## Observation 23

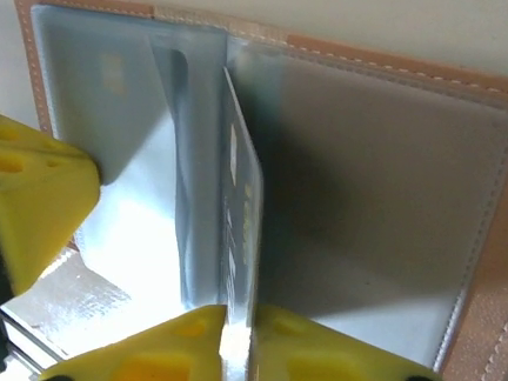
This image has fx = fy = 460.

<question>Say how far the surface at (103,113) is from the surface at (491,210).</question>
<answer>108 mm.</answer>
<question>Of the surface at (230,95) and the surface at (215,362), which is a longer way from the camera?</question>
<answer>The surface at (230,95).</answer>
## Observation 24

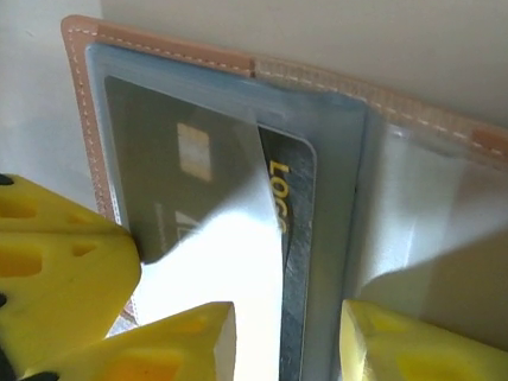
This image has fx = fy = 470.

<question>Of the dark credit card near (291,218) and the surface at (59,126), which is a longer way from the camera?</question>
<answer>The surface at (59,126).</answer>
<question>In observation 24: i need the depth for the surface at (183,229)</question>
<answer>109 mm.</answer>
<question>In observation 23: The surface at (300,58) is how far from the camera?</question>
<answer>102 mm.</answer>
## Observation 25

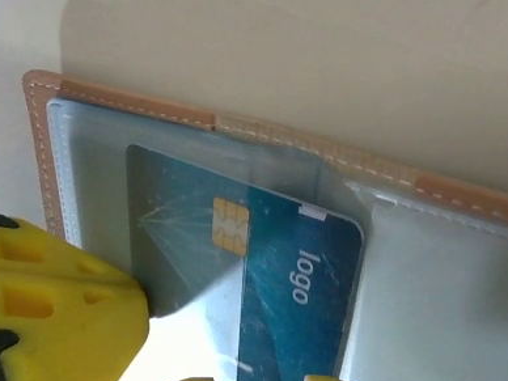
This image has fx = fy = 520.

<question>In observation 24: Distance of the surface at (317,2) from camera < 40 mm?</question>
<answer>No.</answer>
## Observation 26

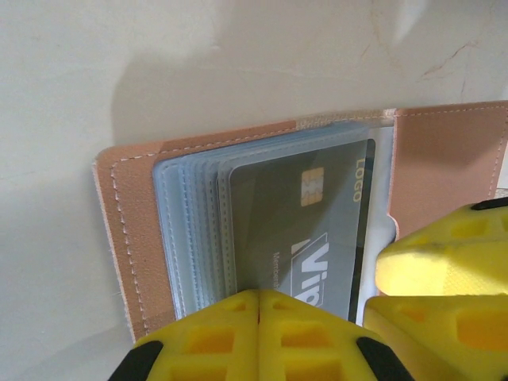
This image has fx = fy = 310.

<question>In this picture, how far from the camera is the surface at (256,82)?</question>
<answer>89 mm.</answer>
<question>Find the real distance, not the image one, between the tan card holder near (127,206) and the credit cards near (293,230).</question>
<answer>47 mm.</answer>
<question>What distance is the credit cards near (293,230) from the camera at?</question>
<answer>93 mm.</answer>
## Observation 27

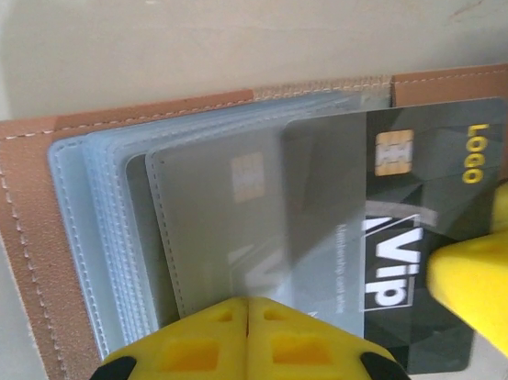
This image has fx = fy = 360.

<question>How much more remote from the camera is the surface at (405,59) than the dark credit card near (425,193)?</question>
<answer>20 mm.</answer>
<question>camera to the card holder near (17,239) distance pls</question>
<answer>73 mm.</answer>
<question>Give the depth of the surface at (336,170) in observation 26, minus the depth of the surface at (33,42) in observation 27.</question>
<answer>30 mm.</answer>
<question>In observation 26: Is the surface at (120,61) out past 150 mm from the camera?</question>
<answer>No.</answer>
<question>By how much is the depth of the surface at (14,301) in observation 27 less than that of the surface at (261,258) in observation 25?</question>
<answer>31 mm.</answer>
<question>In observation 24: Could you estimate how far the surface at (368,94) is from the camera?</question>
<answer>79 mm.</answer>
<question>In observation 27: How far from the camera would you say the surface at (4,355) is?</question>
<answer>80 mm.</answer>
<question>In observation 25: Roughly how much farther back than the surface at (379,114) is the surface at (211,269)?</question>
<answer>29 mm.</answer>
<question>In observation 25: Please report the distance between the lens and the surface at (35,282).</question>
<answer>107 mm.</answer>
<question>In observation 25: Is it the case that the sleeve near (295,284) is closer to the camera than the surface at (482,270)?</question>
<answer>No.</answer>
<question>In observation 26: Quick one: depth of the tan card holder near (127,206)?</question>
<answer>77 mm.</answer>
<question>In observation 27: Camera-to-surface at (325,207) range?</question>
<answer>88 mm.</answer>
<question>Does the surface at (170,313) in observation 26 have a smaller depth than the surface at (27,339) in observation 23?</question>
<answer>Yes.</answer>
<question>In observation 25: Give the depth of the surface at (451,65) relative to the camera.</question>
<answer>80 mm.</answer>
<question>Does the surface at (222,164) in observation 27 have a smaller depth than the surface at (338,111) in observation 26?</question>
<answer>Yes.</answer>
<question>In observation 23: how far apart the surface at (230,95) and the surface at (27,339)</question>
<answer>263 mm.</answer>
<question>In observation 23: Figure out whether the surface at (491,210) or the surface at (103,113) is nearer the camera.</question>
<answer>The surface at (491,210).</answer>
